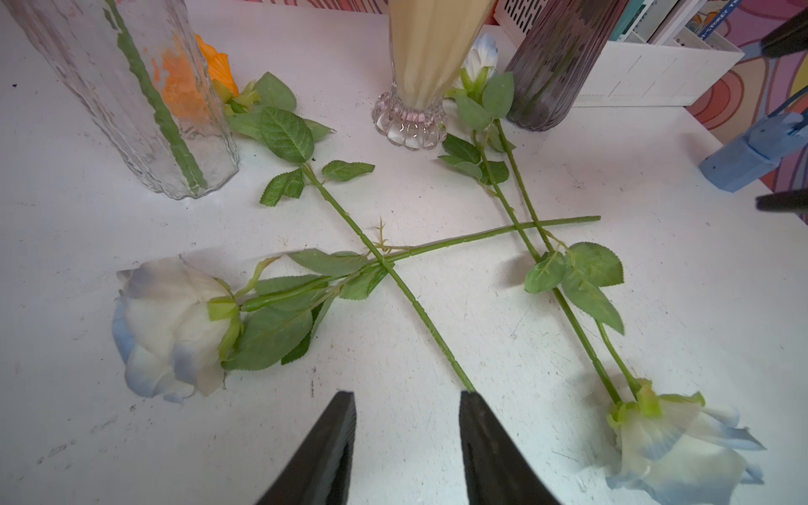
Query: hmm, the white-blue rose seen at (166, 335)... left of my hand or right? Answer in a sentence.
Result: The lateral correction needed for the white-blue rose seen at (166, 335) is to the left.
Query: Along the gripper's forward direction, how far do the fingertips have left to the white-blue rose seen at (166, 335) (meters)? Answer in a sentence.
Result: The approach-axis offset between the TCP and the white-blue rose seen at (166, 335) is 0.045 meters.
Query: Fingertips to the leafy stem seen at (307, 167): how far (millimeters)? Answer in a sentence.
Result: The gap between the jaw tips and the leafy stem seen at (307, 167) is about 234 millimeters.
